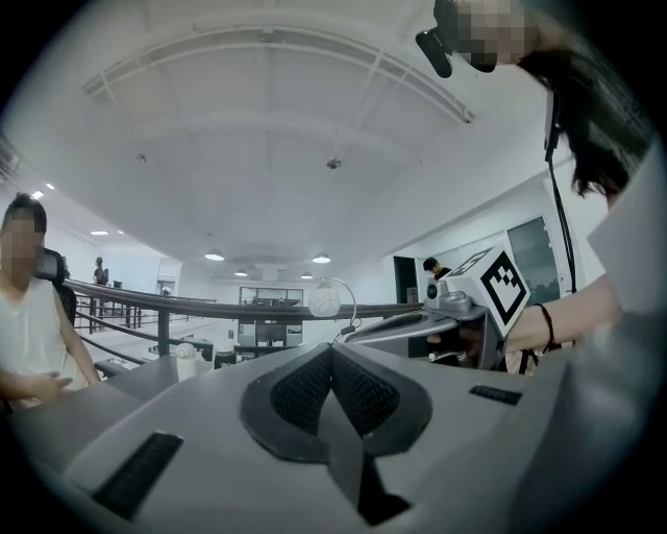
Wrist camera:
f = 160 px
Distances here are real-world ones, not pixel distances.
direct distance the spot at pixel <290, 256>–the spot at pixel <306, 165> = 3.83m
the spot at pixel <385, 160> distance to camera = 2.63m
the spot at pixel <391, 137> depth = 2.18m
